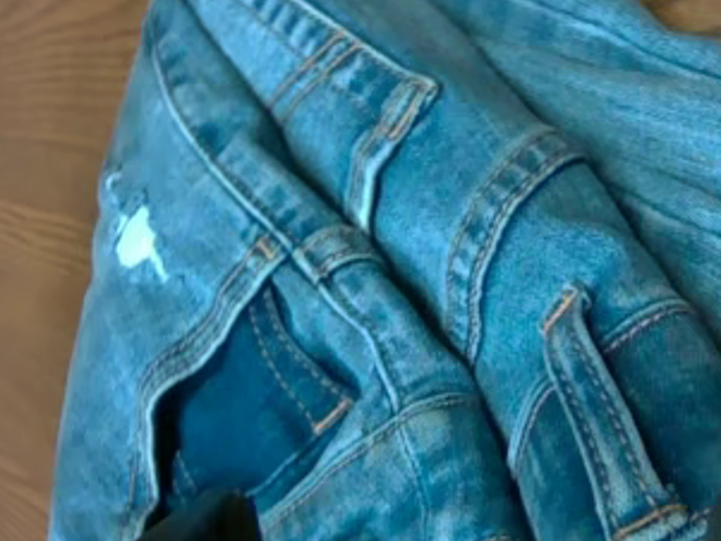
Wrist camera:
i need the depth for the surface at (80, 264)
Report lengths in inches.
Roughly 17.0 inches from the viewpoint.
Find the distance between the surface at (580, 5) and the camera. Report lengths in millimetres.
It's about 179 millimetres away.
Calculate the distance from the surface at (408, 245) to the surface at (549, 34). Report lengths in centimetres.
Estimated: 6.4 centimetres.
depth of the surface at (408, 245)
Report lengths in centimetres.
Depth: 17.8 centimetres.
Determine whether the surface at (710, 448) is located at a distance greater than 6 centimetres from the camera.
Yes
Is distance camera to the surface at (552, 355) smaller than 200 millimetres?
Yes
